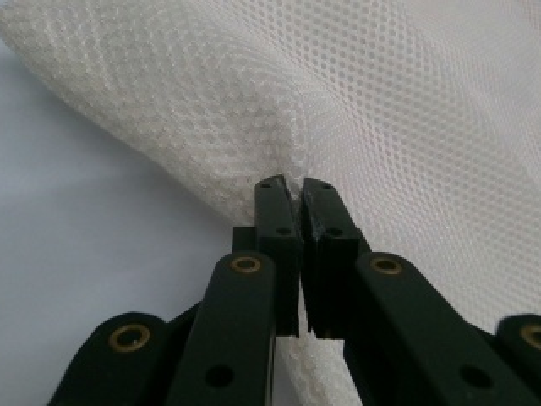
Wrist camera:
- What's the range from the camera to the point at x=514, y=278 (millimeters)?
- 198 mm from the camera.
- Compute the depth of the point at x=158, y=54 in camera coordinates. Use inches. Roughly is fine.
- About 5 in.
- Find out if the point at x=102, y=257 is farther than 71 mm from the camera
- yep
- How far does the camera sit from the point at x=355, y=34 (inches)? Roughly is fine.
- 7 in or so.
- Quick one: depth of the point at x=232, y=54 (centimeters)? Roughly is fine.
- It's roughly 13 cm from the lens.
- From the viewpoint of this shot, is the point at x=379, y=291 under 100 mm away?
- yep
